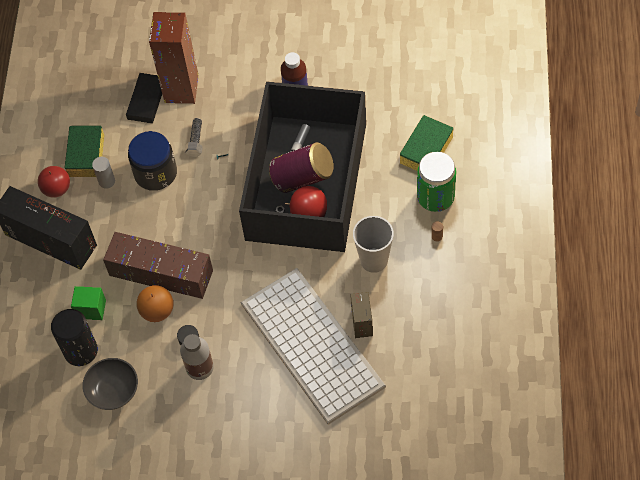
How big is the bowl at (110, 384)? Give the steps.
Actual span ≈ 10.1 cm
Opposite edges: (83, 384), (137, 384)
Span in pixels = 137 − 83 = 54 px
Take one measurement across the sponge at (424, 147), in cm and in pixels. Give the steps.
Actual span ≈ 11.3 cm
Opposite edges: (412, 168), (440, 122)
Span in pixels = √((440 − 412)² + (168 − 122)²) = 54 px
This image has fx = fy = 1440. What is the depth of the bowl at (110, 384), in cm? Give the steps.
Depth = focal length × actual span / span in pixels = 1440 × 10.1 / 54 = 269.3 cm
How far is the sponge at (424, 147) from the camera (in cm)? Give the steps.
Depth = focal length × actual span / span in pixels = 1440 × 11.3 / 54 = 301.3 cm
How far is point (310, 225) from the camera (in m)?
2.753
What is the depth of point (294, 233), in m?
2.792
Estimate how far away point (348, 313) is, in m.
2.765
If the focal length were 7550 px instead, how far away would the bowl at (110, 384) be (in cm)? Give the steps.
Depth = focal length × actual span / span in pixels = 7550 × 10.1 / 54 = 1412.1 cm
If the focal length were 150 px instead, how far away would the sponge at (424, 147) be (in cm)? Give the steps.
Depth = focal length × actual span / span in pixels = 150 × 11.3 / 54 = 31.4 cm
